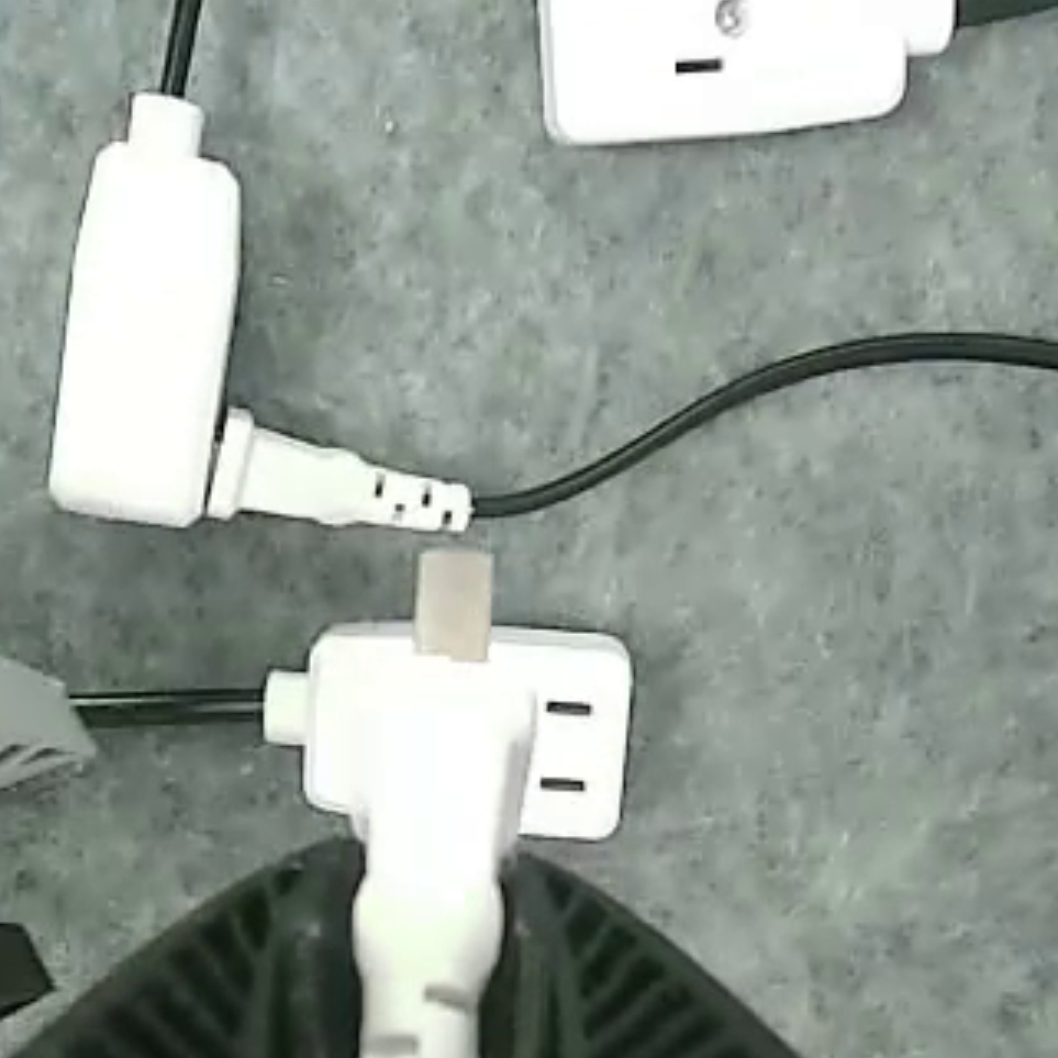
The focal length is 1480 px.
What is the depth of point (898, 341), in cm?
23.3
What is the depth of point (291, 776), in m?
0.245
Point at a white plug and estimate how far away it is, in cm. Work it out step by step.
Location: (706, 14)
Edges: (543, 27), (954, 3)
Size in the image = sqrt((954 - 543)^2 + (27 - 3)^2) = 412 px
Physical size ≈ 5.8 cm
Depth = focal length * physical size / size in the image = 1480 * 5.8 / 412 = 20.8 cm
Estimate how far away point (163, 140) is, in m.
0.199
